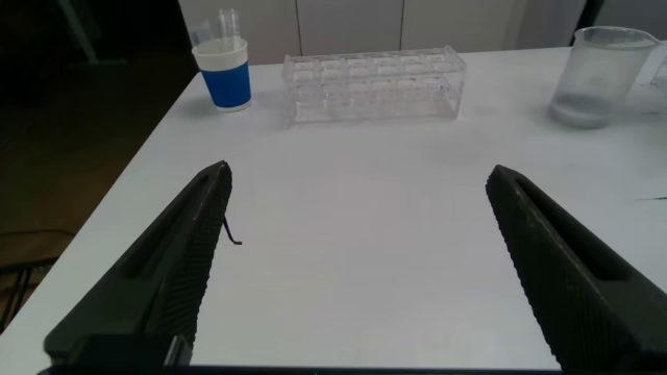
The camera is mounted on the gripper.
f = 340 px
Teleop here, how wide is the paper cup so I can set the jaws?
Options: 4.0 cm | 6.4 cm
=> 6.4 cm
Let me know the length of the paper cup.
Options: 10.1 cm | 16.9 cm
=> 10.1 cm
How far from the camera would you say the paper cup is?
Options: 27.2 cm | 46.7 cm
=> 46.7 cm
